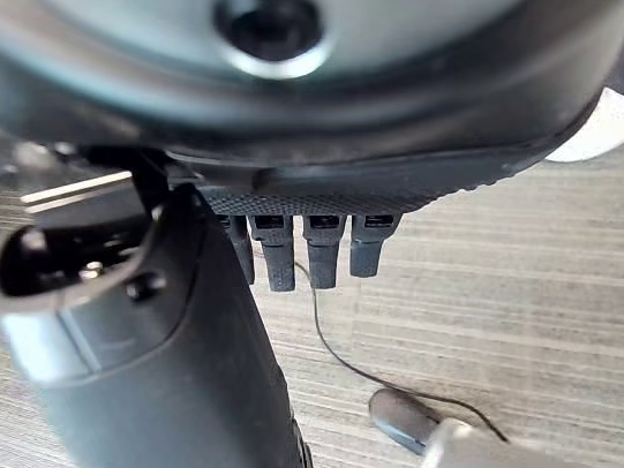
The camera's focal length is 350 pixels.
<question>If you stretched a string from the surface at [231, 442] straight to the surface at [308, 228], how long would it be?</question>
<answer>8.0 cm</answer>
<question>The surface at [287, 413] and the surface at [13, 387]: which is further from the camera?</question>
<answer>the surface at [13, 387]</answer>
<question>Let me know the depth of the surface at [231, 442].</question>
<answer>6.5 cm</answer>
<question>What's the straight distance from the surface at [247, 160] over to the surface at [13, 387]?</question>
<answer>117.3 cm</answer>
